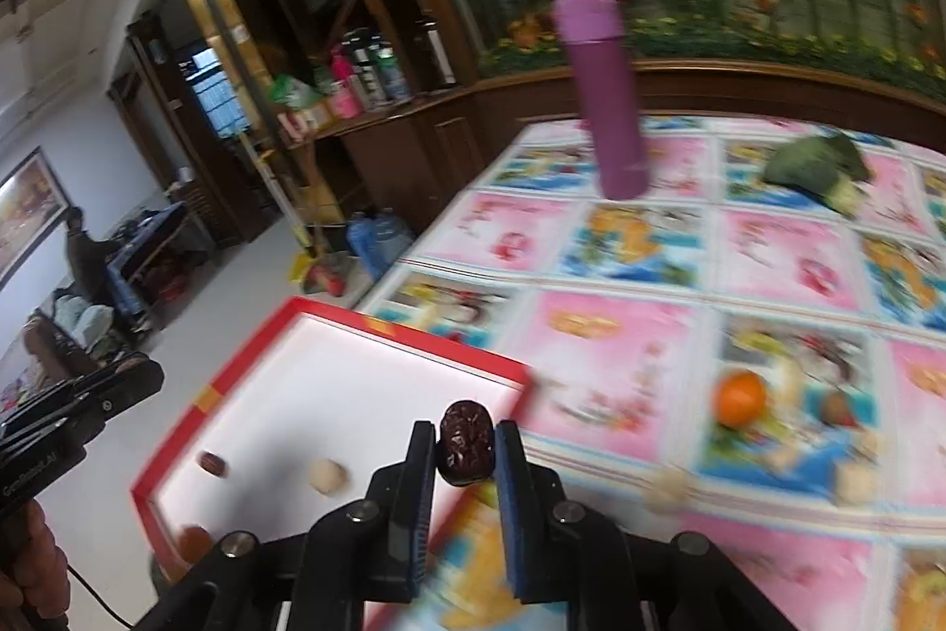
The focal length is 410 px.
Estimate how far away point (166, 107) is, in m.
2.433
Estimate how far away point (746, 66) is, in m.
0.746
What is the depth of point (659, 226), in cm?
34.6
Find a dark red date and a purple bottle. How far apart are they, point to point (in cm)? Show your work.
Dark red date: pixel (465, 443), depth ≈ 11.9 cm
Purple bottle: pixel (607, 100), depth ≈ 32.9 cm
Gap in the image plane ≈ 28.9 cm
Depth gap = 32.9 − 11.9 = 21.0 cm
Straight-line distance = √(gap in the image plane² + depth gap²) = √(28.9² + 21.0²) = 35.7 cm
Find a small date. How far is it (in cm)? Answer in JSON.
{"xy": [212, 463], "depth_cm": 28.1}
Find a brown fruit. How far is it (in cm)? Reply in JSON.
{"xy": [195, 541], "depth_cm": 21.9}
